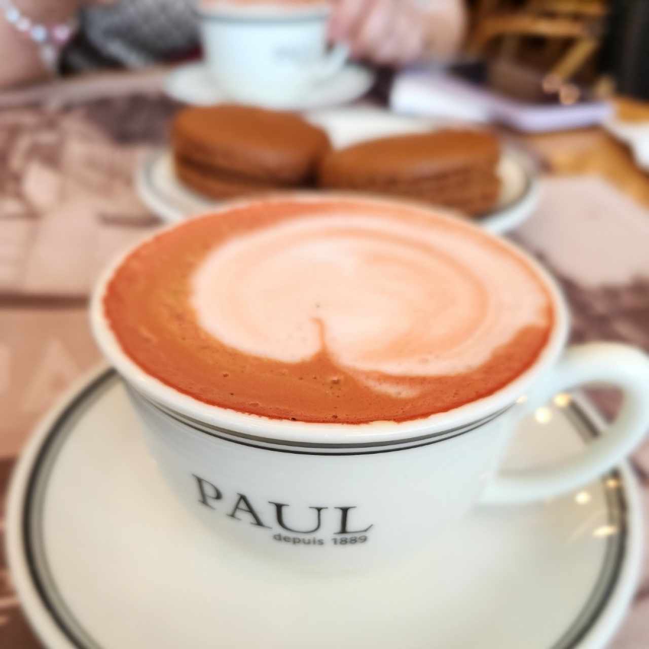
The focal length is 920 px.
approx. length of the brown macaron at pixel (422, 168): 6.8 centimetres
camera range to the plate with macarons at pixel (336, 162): 35.2 centimetres
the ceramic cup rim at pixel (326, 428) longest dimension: 10.2 centimetres
